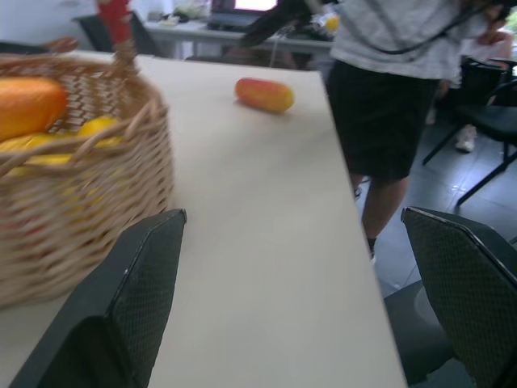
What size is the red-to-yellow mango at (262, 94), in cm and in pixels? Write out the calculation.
Real size: about 10.1 cm
Edges: (235, 90), (293, 100)
Size in the image = sqrt((293 - 235)^2 + (100 - 90)^2) = 59 px
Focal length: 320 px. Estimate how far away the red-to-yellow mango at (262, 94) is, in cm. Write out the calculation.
Distance = focal length * real size / size in the image = 320 * 10.1 / 59 = 54.8 cm
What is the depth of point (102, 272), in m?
0.06
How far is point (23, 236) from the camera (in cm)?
15.7
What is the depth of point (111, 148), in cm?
17.0
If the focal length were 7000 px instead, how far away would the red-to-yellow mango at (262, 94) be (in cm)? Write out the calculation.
Distance = focal length * real size / size in the image = 7000 * 10.1 / 59 = 1198.3 cm
